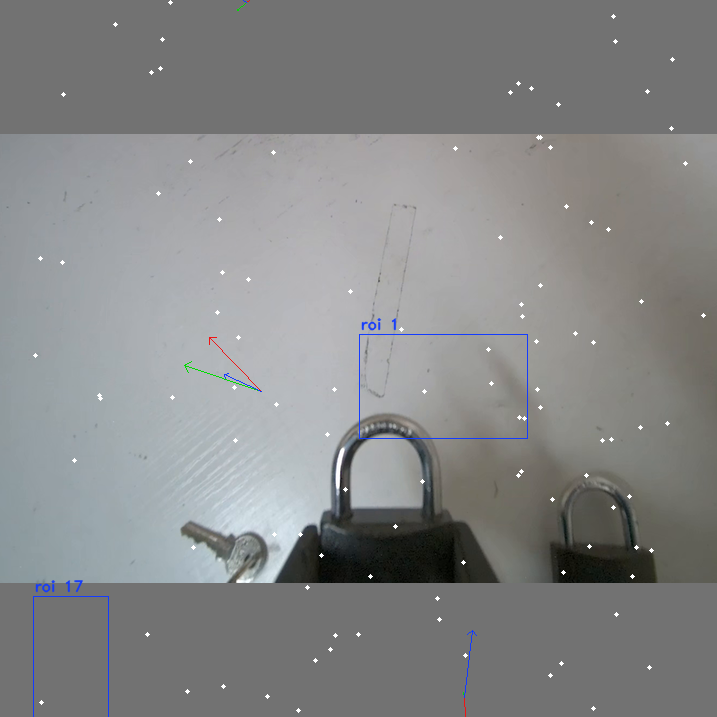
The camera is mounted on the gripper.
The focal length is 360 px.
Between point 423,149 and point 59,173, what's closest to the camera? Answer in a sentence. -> Of point 423,149 and point 59,173, the camera is closer to point 423,149.
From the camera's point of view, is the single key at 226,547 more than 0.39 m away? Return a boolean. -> false
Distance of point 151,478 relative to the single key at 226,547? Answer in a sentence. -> The Euclidean distance from the single key at 226,547 to point 151,478 measures 0.047 m.
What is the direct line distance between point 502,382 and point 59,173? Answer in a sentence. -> The direct distance between point 502,382 and point 59,173 works out to 0.281 m.
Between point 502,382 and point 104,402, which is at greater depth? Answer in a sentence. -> Seen from the camera, of point 502,382 and point 104,402 the further one is point 104,402.
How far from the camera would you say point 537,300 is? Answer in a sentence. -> Measured from the camera, point 537,300 is 0.154 m away.
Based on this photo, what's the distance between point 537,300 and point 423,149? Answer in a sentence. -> The distance separating point 537,300 and point 423,149 is roughly 0.095 m.
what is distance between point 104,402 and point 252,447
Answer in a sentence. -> The vector from point 104,402 to point 252,447 has a length of 0.082 m.
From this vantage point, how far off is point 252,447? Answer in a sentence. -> The distance from the camera to point 252,447 is 0.168 m.
